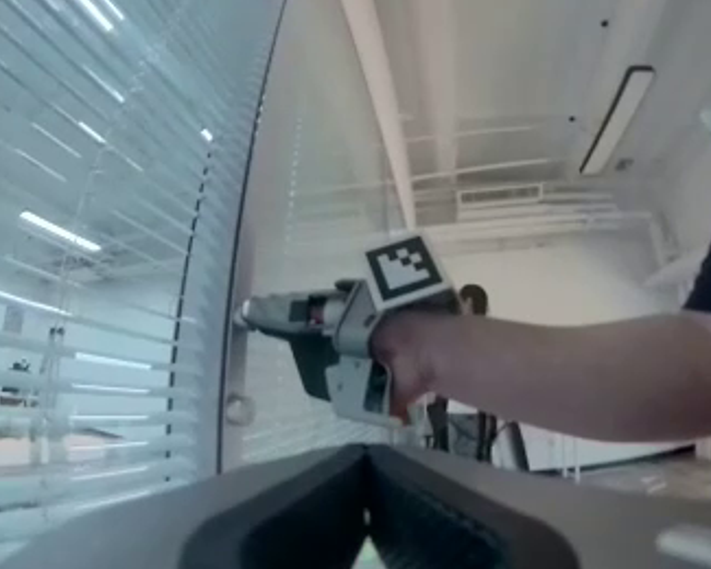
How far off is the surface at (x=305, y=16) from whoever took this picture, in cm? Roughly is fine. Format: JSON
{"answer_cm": 62}
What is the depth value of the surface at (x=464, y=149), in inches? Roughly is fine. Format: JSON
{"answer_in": 110}
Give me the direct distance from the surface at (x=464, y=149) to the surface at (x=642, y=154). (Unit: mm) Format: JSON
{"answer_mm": 1555}
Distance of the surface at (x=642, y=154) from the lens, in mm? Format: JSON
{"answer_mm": 2175}
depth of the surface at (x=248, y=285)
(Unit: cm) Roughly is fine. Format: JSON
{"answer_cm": 39}
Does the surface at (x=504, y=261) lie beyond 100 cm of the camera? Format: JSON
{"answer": true}
